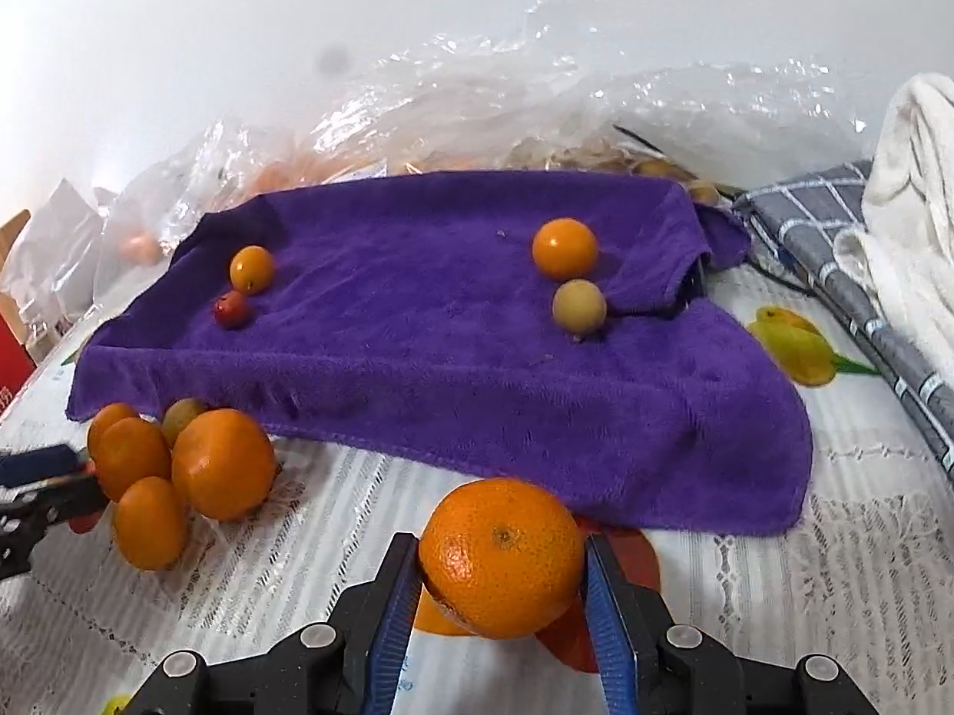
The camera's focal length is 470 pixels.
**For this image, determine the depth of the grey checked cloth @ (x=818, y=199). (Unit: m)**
Roughly 0.226 m from the viewpoint.

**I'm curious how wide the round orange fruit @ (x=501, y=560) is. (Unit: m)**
Around 0.039 m across.

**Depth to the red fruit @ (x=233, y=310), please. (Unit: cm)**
It's roughly 23.9 cm from the lens.

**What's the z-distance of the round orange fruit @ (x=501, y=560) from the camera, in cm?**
Its depth is about 9.9 cm.

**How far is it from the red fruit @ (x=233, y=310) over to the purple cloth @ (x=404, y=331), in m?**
About 0.114 m, straight-line.

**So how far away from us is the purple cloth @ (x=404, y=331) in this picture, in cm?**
22.1 cm.

